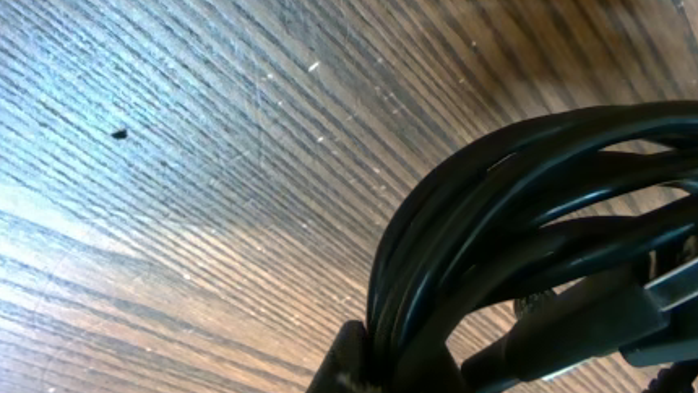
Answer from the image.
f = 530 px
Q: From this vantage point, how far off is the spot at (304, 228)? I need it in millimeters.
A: It's 151 mm away.
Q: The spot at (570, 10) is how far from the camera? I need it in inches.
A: It's roughly 4.3 in from the lens.
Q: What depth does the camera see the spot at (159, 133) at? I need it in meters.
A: About 0.131 m.
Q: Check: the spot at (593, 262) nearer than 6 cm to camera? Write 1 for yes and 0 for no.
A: 0
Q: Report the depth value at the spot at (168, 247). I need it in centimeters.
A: It's 15.6 cm away.
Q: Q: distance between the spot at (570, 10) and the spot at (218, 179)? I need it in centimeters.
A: About 9.4 cm, straight-line.
